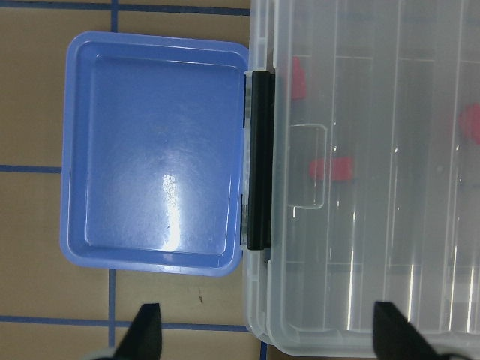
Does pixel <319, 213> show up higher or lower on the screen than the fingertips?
higher
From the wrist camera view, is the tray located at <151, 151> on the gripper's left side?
yes
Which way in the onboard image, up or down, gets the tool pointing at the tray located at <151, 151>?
up
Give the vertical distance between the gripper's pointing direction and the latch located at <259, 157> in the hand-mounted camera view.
up by 0.062 m
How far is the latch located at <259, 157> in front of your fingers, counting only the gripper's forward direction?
0.186 m
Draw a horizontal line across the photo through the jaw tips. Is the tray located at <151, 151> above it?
yes
